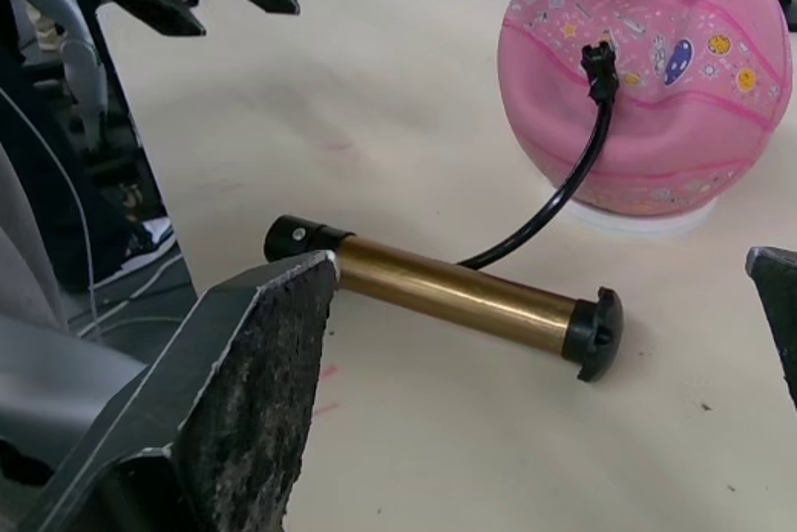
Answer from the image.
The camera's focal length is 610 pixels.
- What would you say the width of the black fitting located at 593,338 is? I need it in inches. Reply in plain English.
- The estimated width of the black fitting located at 593,338 is 0.9 inches.
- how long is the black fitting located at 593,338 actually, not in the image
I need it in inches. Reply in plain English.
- The estimate for the length of the black fitting located at 593,338 is 1.7 inches.
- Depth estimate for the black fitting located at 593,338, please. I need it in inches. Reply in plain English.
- The estimated depth of the black fitting located at 593,338 from the camera is 10.7 inches.
